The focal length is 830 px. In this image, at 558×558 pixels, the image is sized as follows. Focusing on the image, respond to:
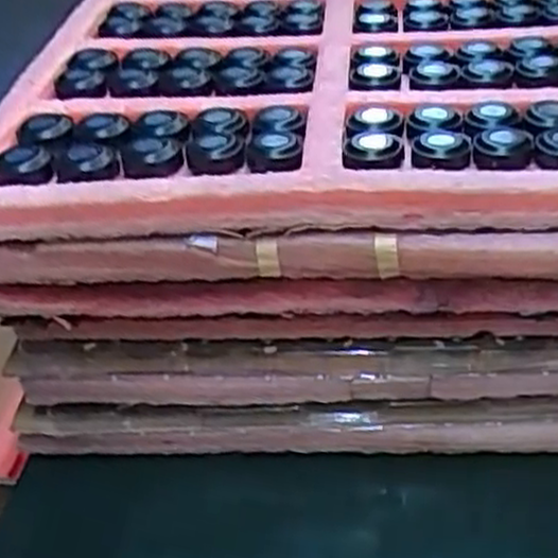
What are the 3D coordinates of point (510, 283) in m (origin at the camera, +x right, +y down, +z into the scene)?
(0.116, 0.002, 0.409)

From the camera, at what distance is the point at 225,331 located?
461mm

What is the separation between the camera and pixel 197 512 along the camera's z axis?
1.663ft

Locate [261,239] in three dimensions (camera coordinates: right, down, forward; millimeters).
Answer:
(-8, -18, 403)

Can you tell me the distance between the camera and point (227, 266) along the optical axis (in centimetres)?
41.4

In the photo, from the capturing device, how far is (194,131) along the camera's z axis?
454mm

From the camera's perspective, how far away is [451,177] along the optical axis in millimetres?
388

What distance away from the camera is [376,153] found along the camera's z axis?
418 millimetres

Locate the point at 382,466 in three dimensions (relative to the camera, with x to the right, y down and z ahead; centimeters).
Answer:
(6.3, 11.5, 49.7)

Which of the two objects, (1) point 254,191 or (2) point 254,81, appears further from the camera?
(2) point 254,81

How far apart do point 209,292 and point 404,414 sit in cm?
13.9

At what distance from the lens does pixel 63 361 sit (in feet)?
1.60

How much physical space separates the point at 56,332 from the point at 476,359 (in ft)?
0.78

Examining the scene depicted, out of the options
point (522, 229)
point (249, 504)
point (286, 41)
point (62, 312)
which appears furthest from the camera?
point (286, 41)

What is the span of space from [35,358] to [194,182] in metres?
0.16

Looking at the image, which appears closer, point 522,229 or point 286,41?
point 522,229

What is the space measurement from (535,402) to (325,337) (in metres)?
0.13

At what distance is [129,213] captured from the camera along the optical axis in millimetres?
404

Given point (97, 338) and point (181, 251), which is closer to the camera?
point (181, 251)

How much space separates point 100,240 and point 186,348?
0.09 m

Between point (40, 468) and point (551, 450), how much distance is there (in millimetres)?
316

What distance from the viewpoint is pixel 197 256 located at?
41.0cm

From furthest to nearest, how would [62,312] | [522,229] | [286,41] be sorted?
[286,41] > [62,312] > [522,229]
